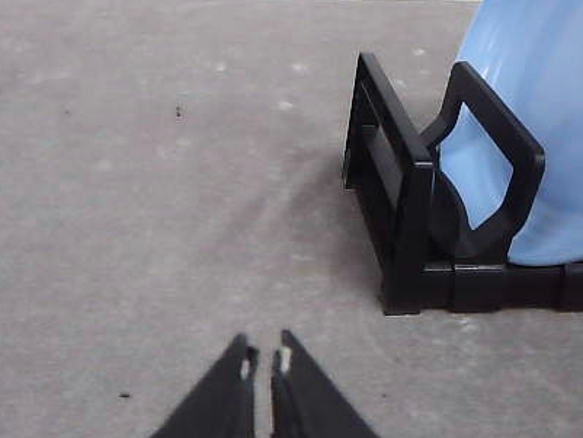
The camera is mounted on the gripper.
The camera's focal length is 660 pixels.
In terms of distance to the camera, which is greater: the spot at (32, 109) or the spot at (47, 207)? spot at (32, 109)
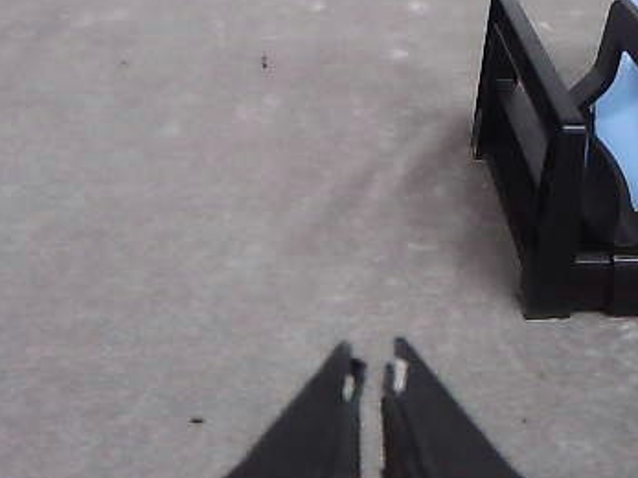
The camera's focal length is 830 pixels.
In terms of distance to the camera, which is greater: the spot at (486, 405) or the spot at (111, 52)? spot at (111, 52)
